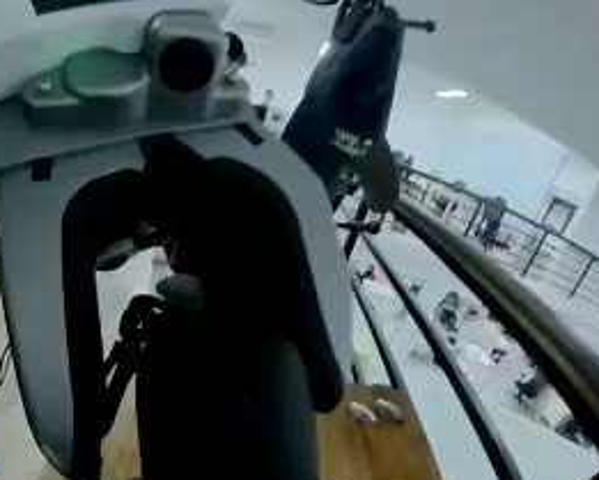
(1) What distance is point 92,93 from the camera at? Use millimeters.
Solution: 90
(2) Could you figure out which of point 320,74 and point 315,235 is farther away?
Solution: point 320,74
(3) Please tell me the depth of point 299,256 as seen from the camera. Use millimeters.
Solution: 115
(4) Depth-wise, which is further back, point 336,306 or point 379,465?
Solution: point 379,465
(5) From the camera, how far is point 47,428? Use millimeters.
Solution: 60
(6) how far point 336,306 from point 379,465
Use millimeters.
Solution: 495
